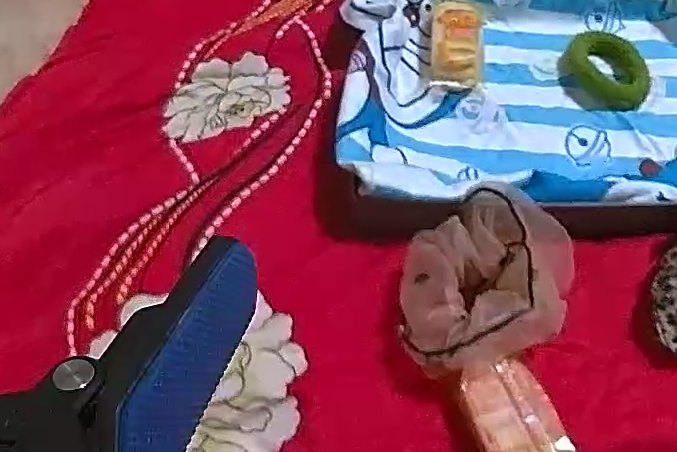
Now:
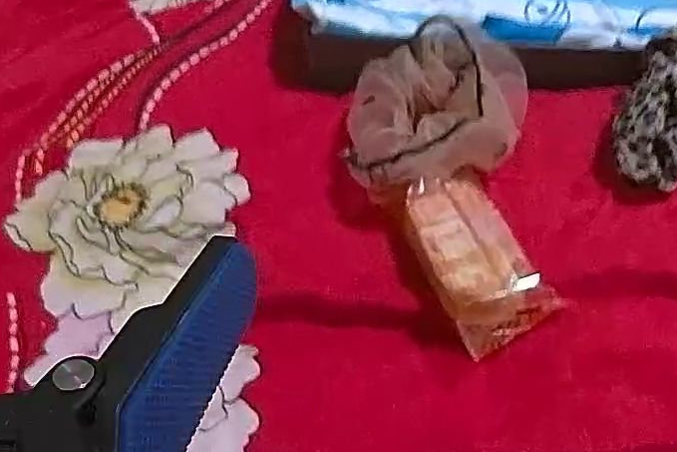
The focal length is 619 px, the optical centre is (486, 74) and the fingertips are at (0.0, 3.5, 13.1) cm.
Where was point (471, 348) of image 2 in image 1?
out of view
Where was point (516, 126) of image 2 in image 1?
[563, 300]
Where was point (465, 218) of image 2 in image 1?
[515, 403]
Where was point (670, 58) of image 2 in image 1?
out of view
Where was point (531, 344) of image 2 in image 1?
out of view
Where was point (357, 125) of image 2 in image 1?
[410, 303]
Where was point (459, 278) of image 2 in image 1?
out of view
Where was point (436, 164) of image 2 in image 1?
[488, 350]
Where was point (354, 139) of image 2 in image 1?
[407, 316]
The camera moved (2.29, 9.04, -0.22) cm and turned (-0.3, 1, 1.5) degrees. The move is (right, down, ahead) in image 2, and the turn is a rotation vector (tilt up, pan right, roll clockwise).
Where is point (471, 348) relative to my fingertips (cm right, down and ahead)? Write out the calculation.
In image 1: out of view, so can't triangulate
Depth by eye ≈ 21.8 cm
Right of the camera ≈ -0.6 cm
Down from the camera ≈ 10.4 cm
From the fingertips = (right, down, depth) - fingertips = (-0.6, 10.4, 21.8) - (0.0, 3.5, 13.1) = (-0.6, 6.9, 8.7) cm
Between the fingers? no
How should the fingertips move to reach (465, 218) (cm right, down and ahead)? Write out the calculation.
In image 1: (515, 403)
Lens distortion: too large to triangulate
Depth by eye ≈ 26.3 cm
Right of the camera = (x - centre x) × depth / focal length = (465 - 486) × 26.3 / 619 = -0.9 cm
Down from the camera = (y - centre y) × depth / focal length = (218 - 74) × 26.3 / 619 = 6.1 cm
From the fingertips = (right, down, depth) - fingertips = (-0.9, 6.1, 26.3) - (0.0, 3.5, 13.1) = (-0.9, 2.6, 13.2) cm
Between the fingers? no
